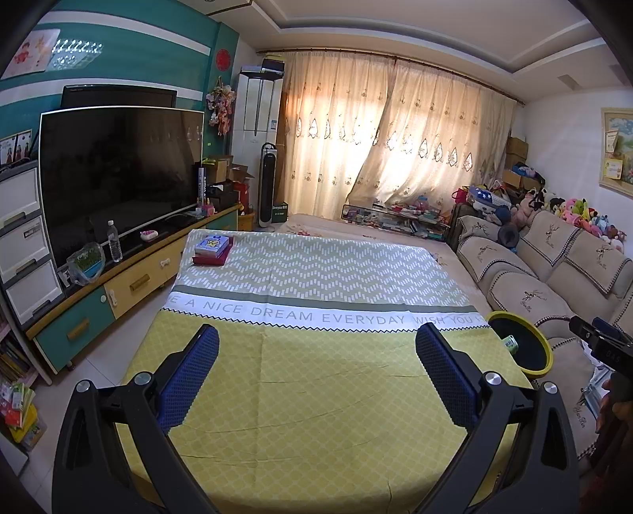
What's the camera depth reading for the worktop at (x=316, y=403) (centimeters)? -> 25 centimetres.
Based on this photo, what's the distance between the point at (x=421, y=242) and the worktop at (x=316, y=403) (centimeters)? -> 250 centimetres.
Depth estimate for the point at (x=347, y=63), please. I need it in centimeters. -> 228 centimetres.
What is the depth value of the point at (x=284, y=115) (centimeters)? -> 267 centimetres.
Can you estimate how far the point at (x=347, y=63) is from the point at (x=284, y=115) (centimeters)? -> 107 centimetres.
